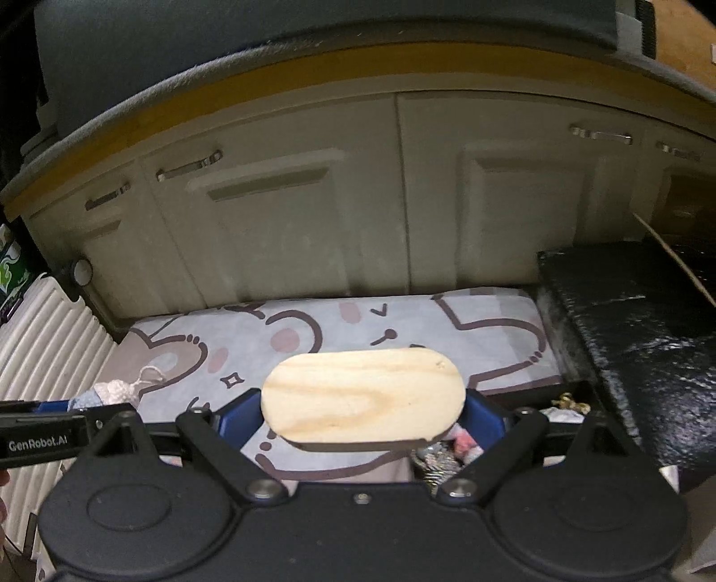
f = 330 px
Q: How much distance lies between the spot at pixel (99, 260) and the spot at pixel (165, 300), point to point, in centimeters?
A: 16.5 cm
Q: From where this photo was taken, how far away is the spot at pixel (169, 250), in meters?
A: 0.469 m
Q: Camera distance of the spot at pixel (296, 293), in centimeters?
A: 52.5 cm
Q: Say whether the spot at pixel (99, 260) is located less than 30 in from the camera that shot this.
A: yes
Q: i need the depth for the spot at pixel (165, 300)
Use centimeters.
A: 53.6 cm
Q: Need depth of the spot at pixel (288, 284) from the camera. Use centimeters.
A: 51.4 cm
